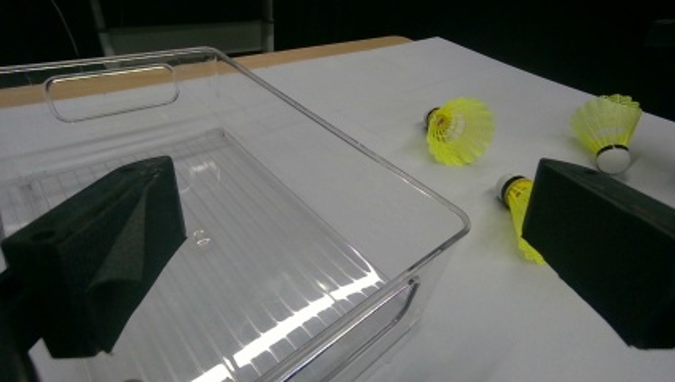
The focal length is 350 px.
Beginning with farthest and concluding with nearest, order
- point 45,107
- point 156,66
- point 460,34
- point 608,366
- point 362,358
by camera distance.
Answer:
point 460,34 > point 156,66 > point 45,107 > point 608,366 > point 362,358

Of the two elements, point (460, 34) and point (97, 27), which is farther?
point (97, 27)

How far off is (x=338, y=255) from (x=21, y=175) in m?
0.24

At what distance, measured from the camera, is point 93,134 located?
0.861ft

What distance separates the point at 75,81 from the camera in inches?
9.02

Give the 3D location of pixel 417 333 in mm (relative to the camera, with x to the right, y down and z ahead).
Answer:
(45, 79, 192)

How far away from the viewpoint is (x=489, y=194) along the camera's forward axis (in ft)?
1.00

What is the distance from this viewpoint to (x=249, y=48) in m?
1.72

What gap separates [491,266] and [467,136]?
0.15 metres

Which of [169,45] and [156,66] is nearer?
[156,66]

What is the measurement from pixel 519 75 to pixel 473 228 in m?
0.46

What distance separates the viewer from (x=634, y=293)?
0.06 m

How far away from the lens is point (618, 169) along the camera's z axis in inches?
13.72

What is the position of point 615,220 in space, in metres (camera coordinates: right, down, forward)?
(0.053, 0.006, 0.066)

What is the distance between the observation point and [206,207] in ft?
0.81

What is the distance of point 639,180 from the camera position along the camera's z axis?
35.7 centimetres

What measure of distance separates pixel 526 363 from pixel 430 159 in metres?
0.20

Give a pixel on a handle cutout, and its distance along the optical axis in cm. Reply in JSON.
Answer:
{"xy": [112, 89], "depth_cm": 24.8}
